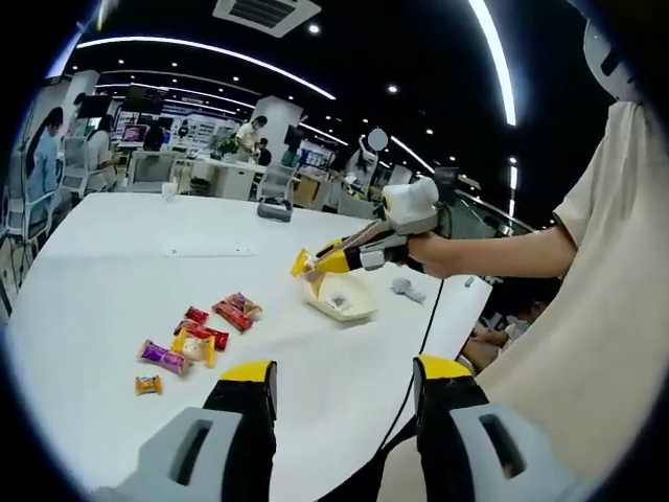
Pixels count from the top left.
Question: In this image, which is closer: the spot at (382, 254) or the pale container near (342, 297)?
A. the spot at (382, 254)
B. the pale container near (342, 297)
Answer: A

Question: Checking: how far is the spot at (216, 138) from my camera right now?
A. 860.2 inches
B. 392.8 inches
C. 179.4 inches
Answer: C

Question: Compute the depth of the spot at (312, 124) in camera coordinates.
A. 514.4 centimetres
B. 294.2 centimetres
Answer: A

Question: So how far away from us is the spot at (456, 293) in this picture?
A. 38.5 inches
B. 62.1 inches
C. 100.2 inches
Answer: A

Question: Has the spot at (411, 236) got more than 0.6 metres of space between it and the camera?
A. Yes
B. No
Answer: B

